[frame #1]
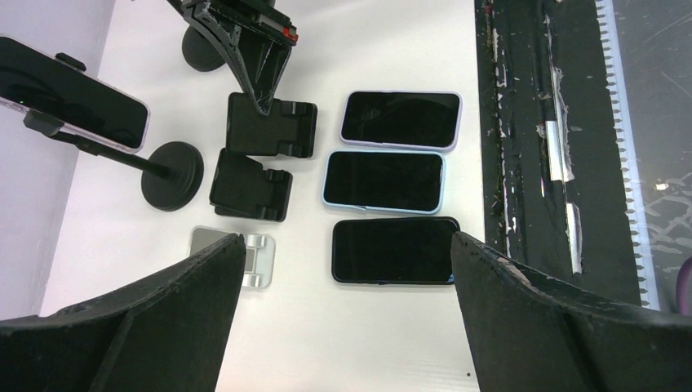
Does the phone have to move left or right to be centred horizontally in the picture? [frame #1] right
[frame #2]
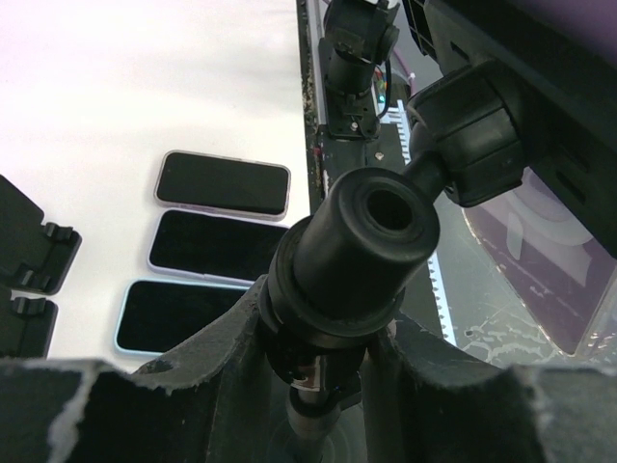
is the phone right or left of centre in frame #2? left
